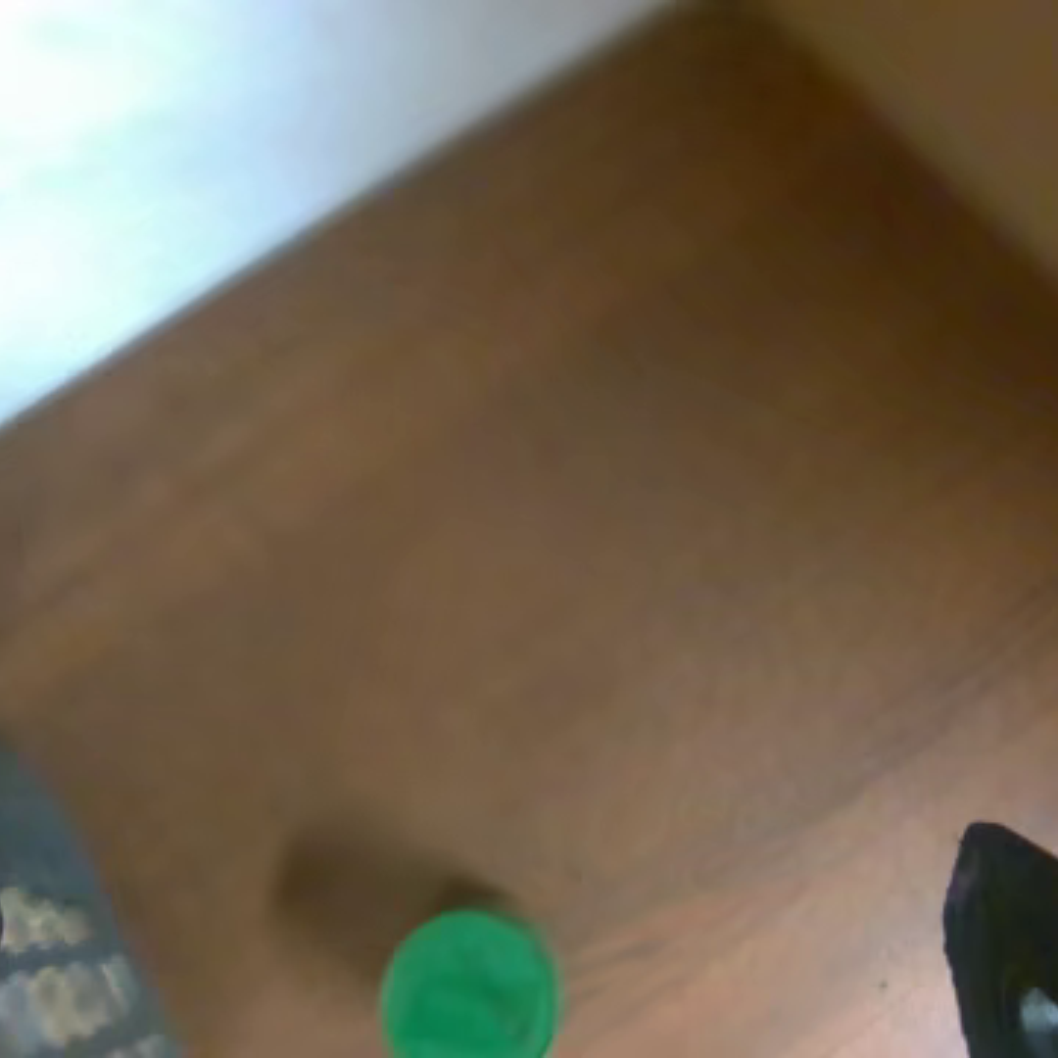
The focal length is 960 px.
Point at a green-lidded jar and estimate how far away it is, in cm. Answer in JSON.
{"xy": [471, 980], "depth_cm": 34.2}
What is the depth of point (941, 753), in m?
0.426
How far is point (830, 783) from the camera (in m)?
0.427
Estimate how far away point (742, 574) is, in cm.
45.7
